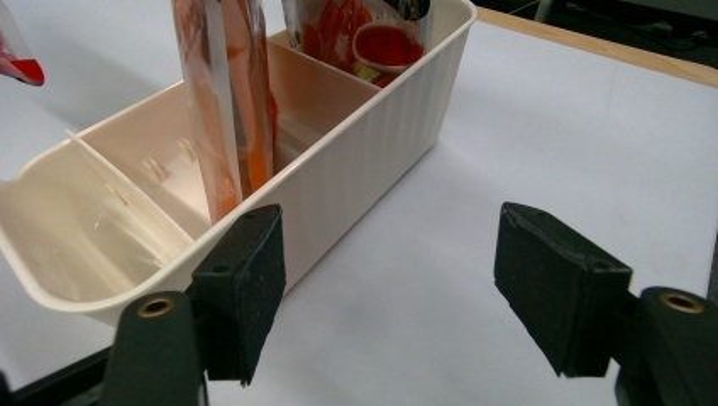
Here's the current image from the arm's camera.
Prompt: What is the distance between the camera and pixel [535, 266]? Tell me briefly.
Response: 81 millimetres.

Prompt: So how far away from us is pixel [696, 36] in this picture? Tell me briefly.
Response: Depth: 1564 millimetres.

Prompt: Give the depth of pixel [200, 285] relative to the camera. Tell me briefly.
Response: Estimated at 66 millimetres.

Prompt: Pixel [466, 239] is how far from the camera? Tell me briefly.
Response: It's roughly 219 millimetres from the lens.

